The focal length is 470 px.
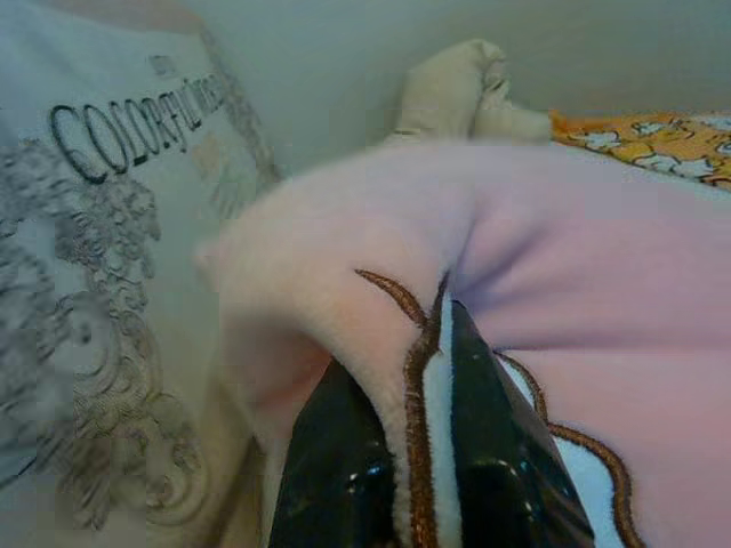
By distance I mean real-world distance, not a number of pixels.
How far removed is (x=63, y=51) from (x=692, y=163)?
47.80 inches

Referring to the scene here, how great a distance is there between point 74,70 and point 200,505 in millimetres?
328

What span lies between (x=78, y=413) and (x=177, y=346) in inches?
4.89

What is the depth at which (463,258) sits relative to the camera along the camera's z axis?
0.102 m

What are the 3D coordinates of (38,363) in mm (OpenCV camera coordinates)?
(-154, 42, 215)

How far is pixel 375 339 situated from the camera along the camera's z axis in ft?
0.210

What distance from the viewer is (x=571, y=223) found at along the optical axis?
118mm

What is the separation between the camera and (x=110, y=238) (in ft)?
1.032

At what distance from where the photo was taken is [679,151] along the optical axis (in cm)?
116.5

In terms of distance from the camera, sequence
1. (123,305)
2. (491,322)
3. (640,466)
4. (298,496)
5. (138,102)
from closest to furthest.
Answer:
(298,496), (640,466), (491,322), (123,305), (138,102)

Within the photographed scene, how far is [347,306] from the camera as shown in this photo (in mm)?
67

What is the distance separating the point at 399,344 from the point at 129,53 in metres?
0.532

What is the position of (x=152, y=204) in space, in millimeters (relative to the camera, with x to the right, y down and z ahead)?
(-187, -60, 399)

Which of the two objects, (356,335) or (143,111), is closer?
(356,335)

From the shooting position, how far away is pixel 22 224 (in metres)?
0.240

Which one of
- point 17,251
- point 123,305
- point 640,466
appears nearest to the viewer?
point 640,466

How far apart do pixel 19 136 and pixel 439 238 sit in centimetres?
28.4

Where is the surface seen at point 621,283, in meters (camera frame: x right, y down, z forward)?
(0.060, 0.002, 0.109)

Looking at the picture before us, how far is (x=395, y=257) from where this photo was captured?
0.249ft

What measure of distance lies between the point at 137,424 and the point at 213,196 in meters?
0.366

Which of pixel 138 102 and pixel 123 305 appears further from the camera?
pixel 138 102

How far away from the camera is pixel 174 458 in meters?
0.291

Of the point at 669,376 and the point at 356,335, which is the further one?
the point at 669,376
